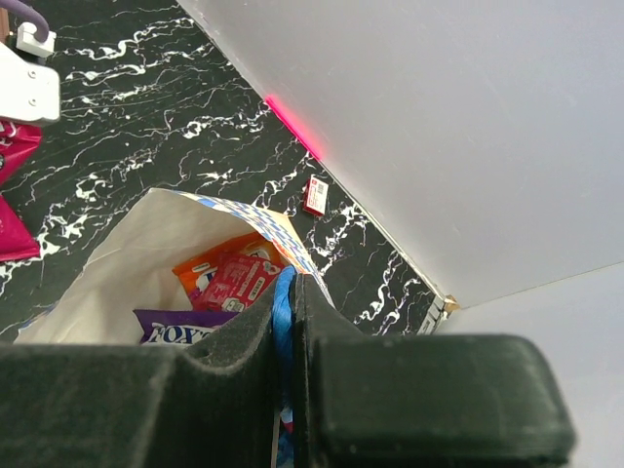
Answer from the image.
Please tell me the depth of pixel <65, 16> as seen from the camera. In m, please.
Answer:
0.574
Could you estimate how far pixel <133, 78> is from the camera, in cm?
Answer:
59.6
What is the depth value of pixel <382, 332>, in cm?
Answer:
66.6
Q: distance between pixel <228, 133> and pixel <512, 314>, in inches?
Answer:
23.1
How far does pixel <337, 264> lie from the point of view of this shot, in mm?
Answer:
674
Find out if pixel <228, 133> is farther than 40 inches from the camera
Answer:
no
